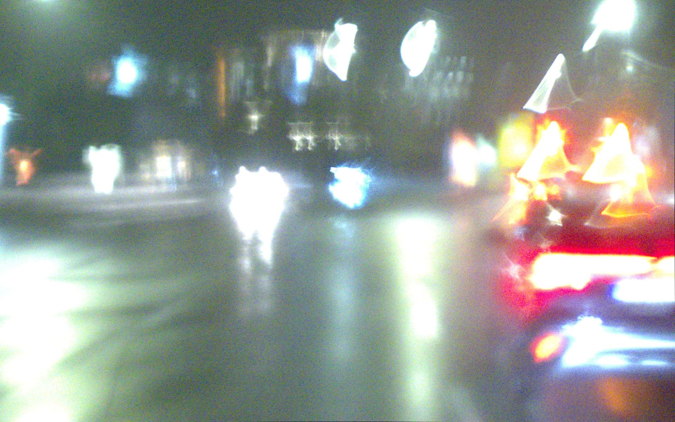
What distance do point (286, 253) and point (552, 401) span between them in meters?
49.1

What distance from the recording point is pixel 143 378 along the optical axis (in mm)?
9822

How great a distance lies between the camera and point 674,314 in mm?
7360

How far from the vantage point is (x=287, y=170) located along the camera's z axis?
56.3m

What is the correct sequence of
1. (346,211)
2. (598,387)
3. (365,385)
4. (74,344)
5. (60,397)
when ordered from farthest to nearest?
1. (346,211)
2. (74,344)
3. (365,385)
4. (60,397)
5. (598,387)

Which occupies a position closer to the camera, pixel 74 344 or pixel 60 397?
pixel 60 397

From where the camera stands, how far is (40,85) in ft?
152

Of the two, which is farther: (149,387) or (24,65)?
(24,65)

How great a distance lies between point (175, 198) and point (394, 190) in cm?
2624

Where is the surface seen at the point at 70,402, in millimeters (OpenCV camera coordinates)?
(-1929, 1418, 8768)

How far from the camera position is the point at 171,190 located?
257 ft

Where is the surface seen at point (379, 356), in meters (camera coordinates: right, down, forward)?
(0.41, 1.39, 11.26)

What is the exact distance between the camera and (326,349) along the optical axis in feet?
38.1

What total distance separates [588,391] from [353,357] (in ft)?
13.5

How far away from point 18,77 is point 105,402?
3892cm

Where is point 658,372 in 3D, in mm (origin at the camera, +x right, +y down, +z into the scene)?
(1959, 1000, 7299)

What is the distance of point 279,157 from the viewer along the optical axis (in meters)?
56.2

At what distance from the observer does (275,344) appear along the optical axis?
39.1ft

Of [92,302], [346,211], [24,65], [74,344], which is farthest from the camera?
[346,211]

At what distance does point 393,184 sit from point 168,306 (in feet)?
133

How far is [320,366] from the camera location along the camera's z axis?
1048 cm

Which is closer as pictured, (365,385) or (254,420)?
(254,420)

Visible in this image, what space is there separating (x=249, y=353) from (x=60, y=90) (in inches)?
1451
